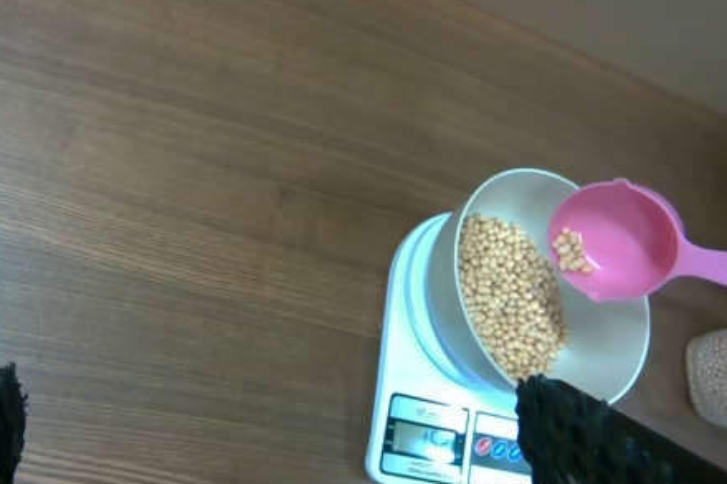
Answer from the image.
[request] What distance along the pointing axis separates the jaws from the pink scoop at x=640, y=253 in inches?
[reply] 8.4 inches
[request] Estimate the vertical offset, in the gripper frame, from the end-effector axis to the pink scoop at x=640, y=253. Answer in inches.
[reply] 3.8 inches down
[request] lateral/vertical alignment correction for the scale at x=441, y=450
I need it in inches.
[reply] 4.5 inches to the right, 10.0 inches down
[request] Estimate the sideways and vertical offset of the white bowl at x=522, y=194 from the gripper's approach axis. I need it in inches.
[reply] 7.2 inches to the right, 3.8 inches down
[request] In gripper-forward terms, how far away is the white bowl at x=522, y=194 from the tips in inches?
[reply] 12.0 inches
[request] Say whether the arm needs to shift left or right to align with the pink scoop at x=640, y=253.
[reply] right
